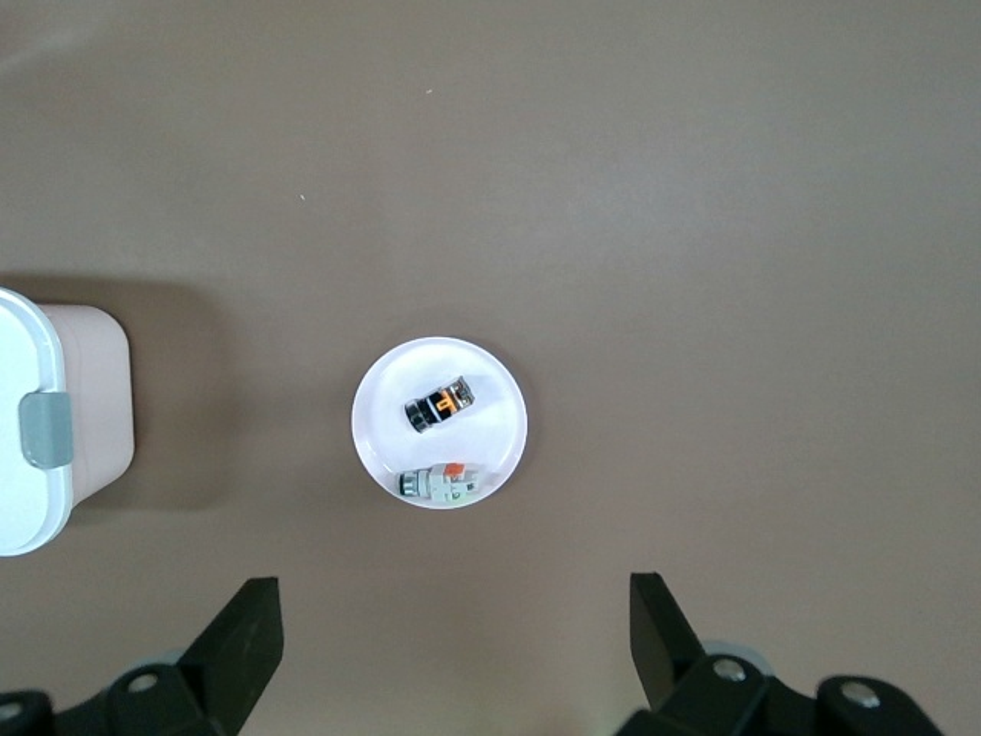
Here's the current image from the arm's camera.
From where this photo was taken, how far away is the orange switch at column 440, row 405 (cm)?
Around 59.6 centimetres.

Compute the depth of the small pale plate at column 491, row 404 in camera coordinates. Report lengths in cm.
63.0 centimetres, roughly.

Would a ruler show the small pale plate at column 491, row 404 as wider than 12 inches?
nope

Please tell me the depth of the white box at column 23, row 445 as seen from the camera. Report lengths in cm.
It's roughly 49.3 centimetres from the lens.

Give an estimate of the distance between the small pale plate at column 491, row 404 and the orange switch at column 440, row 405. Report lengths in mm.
Just about 61 millimetres.

